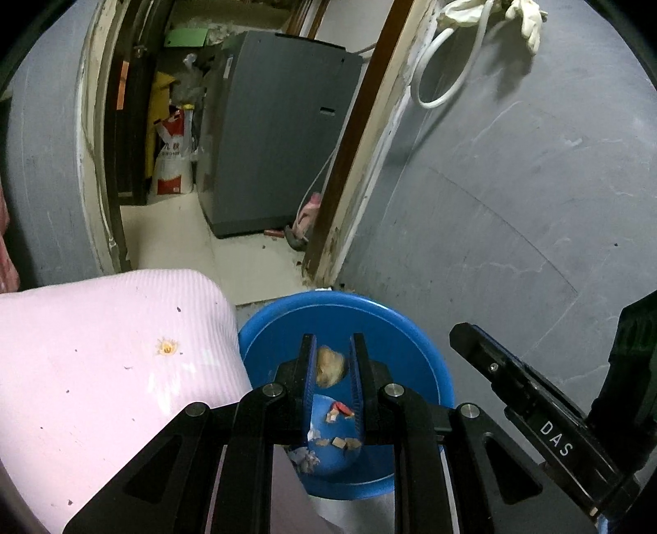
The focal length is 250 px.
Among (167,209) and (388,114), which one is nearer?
(388,114)

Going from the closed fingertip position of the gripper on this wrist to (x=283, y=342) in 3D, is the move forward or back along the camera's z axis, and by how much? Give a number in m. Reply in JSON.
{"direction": "forward", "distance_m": 0.219}

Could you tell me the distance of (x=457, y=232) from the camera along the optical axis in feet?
1.953

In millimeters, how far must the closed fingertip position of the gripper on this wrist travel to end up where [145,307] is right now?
141

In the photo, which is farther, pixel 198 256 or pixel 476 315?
pixel 198 256

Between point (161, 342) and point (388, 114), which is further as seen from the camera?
point (388, 114)

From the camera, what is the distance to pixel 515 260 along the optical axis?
0.467 m

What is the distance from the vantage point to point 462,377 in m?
0.613

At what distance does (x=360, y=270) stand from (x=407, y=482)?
922 millimetres

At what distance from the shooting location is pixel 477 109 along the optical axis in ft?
1.492

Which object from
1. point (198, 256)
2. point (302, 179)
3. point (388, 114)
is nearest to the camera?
point (388, 114)

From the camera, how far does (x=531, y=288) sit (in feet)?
1.432

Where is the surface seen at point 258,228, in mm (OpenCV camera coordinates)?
(-320, -218, 1091)

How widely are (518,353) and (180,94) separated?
180.1cm

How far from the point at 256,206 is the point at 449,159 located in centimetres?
76.0

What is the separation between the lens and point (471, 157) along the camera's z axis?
0.514 meters

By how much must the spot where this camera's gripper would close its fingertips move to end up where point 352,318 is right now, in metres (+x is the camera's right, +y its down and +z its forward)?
(0.034, 0.027, 0.238)

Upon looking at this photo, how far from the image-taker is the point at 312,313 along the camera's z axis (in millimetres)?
351

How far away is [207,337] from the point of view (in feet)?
0.517

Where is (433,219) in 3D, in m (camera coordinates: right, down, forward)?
(0.292, -0.160, 0.654)

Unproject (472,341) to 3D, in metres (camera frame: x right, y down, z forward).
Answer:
(0.086, 0.039, 0.131)

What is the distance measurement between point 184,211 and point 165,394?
124.5 cm

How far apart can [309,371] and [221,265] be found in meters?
0.924

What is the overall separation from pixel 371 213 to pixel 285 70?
0.598 m

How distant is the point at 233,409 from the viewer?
0.073 metres

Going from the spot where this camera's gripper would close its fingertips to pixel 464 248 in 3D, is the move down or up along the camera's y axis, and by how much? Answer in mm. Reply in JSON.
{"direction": "up", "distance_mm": 108}

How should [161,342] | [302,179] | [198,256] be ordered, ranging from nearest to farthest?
[161,342] < [198,256] < [302,179]
